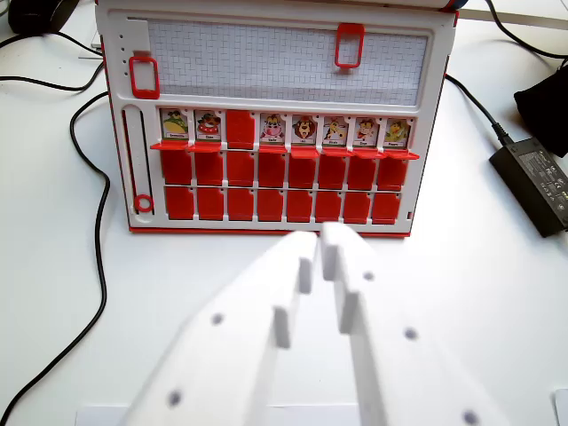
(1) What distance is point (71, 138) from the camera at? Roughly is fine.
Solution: 38 cm
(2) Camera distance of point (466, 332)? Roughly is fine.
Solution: 32 cm
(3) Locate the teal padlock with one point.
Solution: No teal padlock in view, so I can't say.
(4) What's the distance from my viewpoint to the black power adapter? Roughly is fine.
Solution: 37 cm
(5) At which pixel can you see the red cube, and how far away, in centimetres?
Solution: The camera can't see the red cube from here.
